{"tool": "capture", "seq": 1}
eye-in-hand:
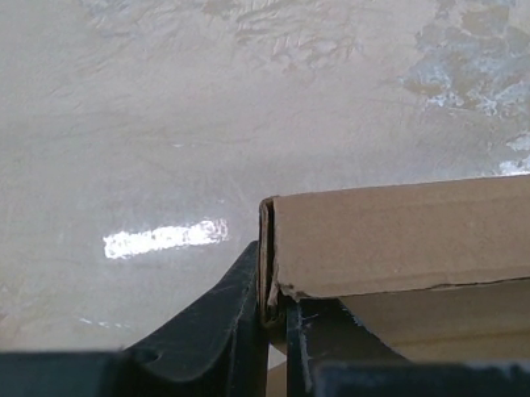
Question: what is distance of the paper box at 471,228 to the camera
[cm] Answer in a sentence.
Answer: It's about 9.7 cm away.

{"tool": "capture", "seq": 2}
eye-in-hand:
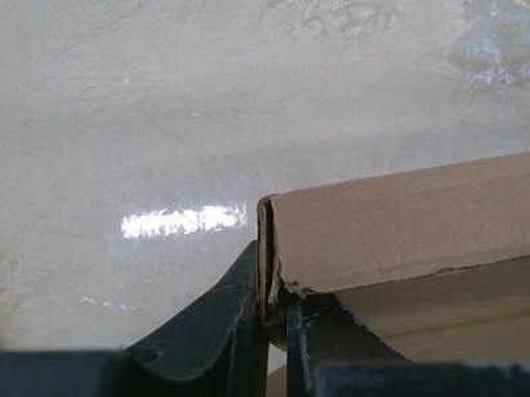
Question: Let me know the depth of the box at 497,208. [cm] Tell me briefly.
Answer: 9.7 cm, roughly.

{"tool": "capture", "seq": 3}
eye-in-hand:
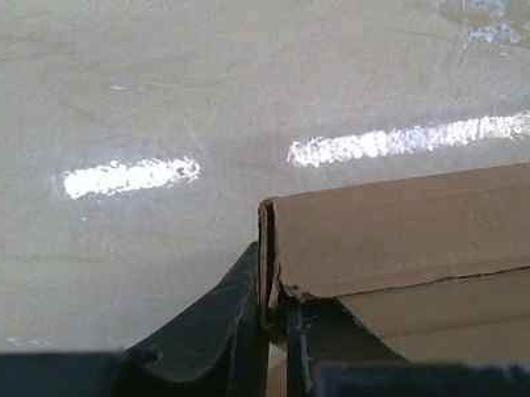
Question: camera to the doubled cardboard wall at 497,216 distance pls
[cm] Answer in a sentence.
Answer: That's 9.7 cm.

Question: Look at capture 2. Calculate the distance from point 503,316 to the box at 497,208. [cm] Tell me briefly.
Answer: approx 9.2 cm

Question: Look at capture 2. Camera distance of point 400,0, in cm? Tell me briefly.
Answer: Roughly 26.3 cm.

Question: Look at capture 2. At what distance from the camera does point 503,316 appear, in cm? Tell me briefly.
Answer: Close to 17.2 cm.

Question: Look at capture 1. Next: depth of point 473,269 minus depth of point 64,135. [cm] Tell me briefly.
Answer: -20.8 cm, approximately.

